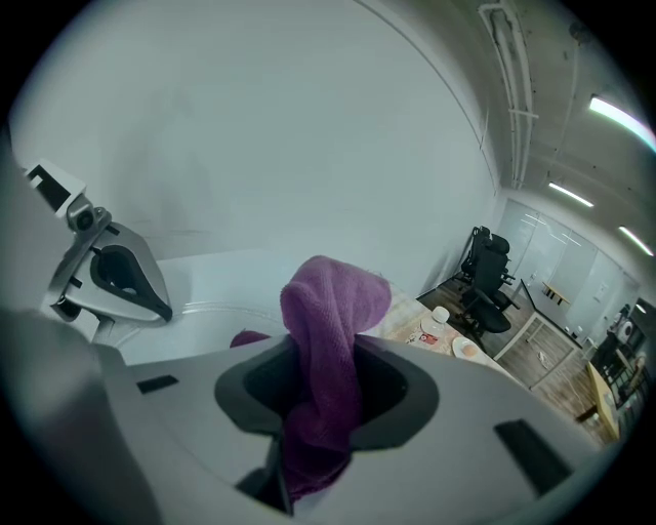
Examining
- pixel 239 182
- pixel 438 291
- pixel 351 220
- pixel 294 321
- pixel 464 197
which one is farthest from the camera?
pixel 438 291

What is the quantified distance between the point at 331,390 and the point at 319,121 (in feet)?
2.215

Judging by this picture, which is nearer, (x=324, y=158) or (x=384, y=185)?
(x=324, y=158)

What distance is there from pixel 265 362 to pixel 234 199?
1.696 feet

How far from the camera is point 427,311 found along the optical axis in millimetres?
592

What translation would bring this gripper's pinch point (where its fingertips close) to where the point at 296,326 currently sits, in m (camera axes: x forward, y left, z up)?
(-0.021, 0.011, 0.015)

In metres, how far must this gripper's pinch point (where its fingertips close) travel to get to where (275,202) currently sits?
0.509

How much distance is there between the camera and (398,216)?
894 millimetres

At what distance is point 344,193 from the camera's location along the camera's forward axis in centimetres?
63.3

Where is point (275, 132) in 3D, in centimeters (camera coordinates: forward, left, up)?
(39.6, 16.5, 40.9)

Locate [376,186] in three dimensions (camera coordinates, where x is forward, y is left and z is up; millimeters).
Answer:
(702, -245, 371)

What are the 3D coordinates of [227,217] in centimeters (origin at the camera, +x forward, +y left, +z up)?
(44.6, 32.7, 14.1)

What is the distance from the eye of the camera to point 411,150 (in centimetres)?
70.1

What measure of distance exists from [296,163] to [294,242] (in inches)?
11.74

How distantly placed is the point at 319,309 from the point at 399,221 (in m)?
1.002

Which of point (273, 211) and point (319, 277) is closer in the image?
point (319, 277)

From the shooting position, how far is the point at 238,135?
349 millimetres

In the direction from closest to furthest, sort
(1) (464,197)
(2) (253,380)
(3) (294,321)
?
(2) (253,380)
(3) (294,321)
(1) (464,197)

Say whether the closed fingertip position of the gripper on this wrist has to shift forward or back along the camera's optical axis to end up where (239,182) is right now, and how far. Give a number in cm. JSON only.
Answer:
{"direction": "forward", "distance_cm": 31.1}

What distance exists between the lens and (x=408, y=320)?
52.9 centimetres

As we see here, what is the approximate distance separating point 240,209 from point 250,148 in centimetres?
19.9

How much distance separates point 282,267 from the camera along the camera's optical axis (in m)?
0.629

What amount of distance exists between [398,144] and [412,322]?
843 millimetres

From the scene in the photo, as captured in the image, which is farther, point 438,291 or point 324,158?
point 438,291

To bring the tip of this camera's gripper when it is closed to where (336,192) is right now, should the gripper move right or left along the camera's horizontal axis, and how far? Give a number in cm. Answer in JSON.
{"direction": "right", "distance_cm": 4.7}

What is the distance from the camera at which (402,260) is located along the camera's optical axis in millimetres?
1164

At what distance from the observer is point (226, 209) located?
1.423ft
